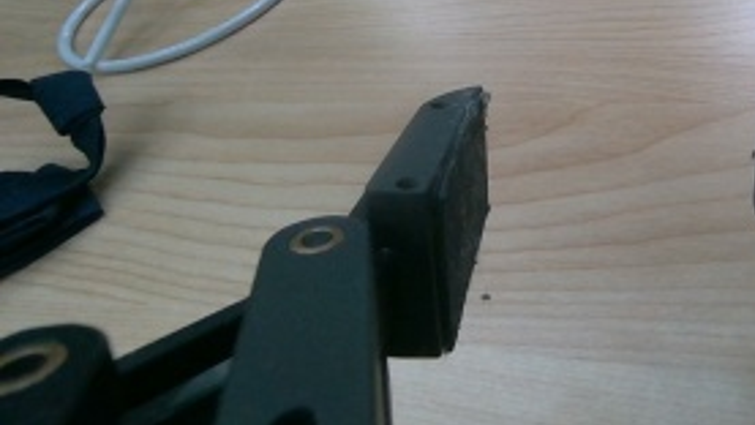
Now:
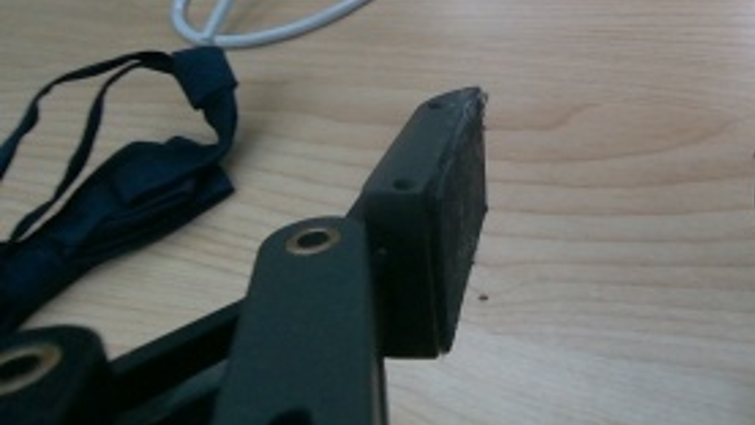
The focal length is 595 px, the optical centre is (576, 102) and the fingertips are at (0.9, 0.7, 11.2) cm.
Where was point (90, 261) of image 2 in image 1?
out of view
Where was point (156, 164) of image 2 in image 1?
[17, 192]
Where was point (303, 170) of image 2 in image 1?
[177, 188]
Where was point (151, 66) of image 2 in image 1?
[9, 94]
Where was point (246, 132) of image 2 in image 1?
[120, 154]
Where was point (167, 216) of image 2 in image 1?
[29, 243]
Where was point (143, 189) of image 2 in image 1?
[4, 216]
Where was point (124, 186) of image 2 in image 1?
out of view
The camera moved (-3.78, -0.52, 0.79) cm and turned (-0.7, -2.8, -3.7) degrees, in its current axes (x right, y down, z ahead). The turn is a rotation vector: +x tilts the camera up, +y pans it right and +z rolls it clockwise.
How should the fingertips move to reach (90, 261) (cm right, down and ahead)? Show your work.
In image 1: out of view, so can't triangulate
Estimated depth ≈ 19.3 cm
Right of the camera = (x - centre x) * depth / focal length = (90 - 576) * 19.3 / 595 = -15.8 cm
Down from the camera = (y - centre y) * depth / focal length = (261 - 102) * 19.3 / 595 = 5.2 cm
From the fingertips = (right, down, depth) - fingertips = (-15.8, 5.2, 19.3) - (0.9, 0.7, 11.2) = (-16.7, 4.5, 8.1) cm
Between the fingers? no
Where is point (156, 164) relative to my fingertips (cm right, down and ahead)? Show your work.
In image 1: (17, 192)
Lens distortion: small
Without the rotation = (17, 192) rotated by (0.7, 2.8, 3.7) degrees = (66, 147)
Disparity in x = 66 - 156 = -90 px
Pixels from centre = 66 - 576 = -510 px
Depth = (focal length * move right - pixels from centre * move ahead) / disparity = (595 * (-3.78) - (-510) * 0.79) / (-90) = (-2249.1 - (-402.9)) / (-90) = -1846.2 / (-90) = 20.5 cm
Right of the camera ≈ -14.6 cm
Down from the camera ≈ 2.2 cm
From the fingertips = (right, down, depth) - fingertips = (-14.6, 2.2, 20.5) - (0.9, 0.7, 11.2) = (-15.5, 1.5, 9.3) cm
Between the fingers? no
